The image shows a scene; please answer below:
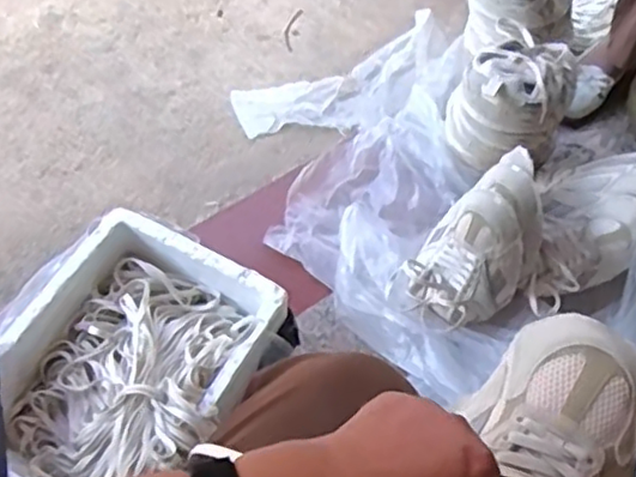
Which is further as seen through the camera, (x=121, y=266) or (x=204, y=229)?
(x=204, y=229)

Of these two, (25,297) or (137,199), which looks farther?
(137,199)

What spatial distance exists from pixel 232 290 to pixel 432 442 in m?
0.532

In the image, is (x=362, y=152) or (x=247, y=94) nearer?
(x=362, y=152)

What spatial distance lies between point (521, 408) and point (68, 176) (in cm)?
93.8

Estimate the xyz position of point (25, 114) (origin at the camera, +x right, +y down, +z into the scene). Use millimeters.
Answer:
(-522, -221, 1266)

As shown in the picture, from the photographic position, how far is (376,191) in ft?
3.538

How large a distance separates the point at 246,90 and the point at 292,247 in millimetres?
386

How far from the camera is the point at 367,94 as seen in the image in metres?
1.231

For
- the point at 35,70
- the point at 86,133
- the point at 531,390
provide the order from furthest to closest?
the point at 35,70, the point at 86,133, the point at 531,390

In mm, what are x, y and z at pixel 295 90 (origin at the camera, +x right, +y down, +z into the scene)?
(-40, -260, 1249)

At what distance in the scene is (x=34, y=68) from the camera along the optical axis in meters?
1.354

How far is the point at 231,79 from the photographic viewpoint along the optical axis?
1308 millimetres

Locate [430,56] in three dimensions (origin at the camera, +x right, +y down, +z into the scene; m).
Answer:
(0.201, -0.323, 1.262)

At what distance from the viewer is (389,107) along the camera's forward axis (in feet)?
3.875

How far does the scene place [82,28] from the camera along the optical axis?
1.406 metres

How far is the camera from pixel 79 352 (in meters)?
0.835

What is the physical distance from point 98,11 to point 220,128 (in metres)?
0.434

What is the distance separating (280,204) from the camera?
3.547ft

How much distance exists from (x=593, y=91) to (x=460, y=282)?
1.628 feet

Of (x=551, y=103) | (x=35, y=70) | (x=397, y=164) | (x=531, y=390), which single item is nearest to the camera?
(x=531, y=390)

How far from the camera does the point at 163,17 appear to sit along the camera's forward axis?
1.410 m

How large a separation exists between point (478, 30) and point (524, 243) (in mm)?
424
